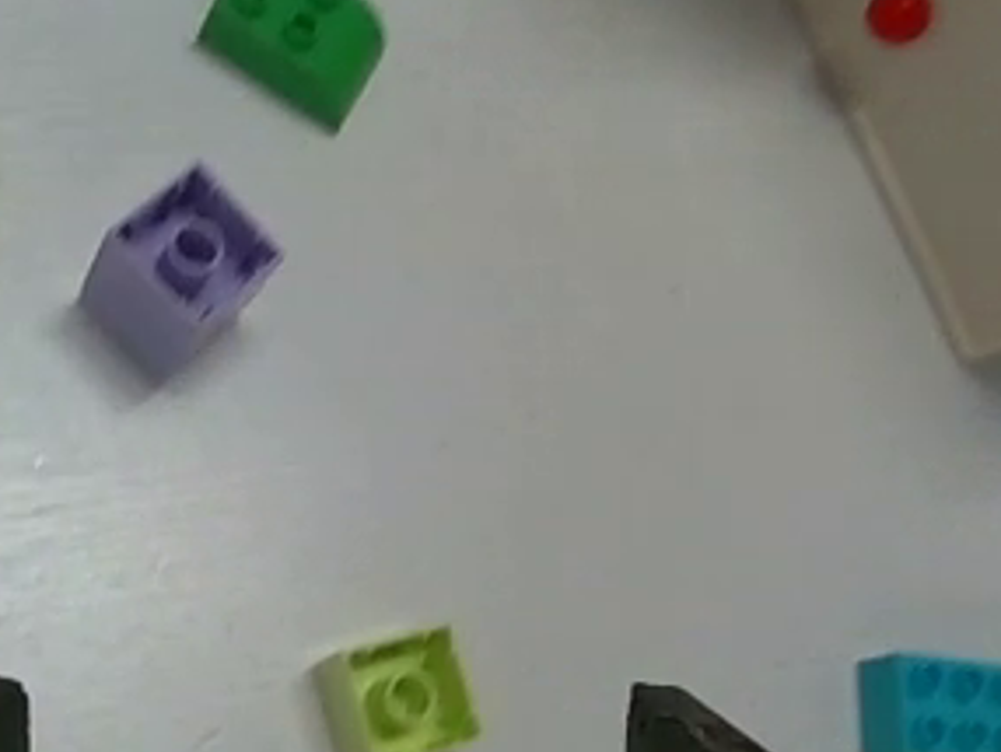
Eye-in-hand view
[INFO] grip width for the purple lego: 5 centimeters.
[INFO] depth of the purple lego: 33 centimeters.
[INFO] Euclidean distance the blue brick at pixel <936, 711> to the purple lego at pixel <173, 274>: 26 centimeters.
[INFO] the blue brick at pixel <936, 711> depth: 41 centimeters.
